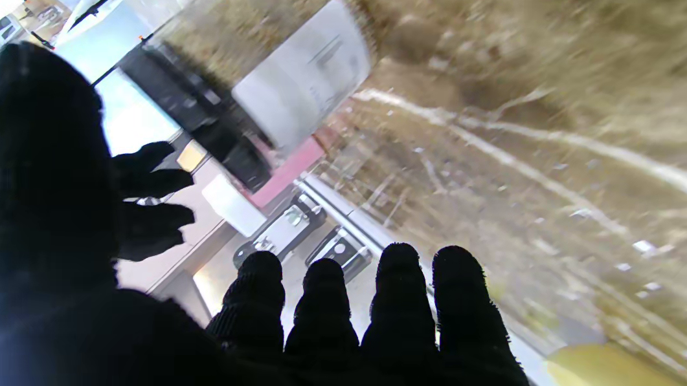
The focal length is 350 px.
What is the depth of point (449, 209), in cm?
26.0
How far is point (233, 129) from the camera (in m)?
0.14
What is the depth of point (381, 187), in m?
0.35
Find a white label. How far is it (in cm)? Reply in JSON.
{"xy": [308, 76], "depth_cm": 14.0}
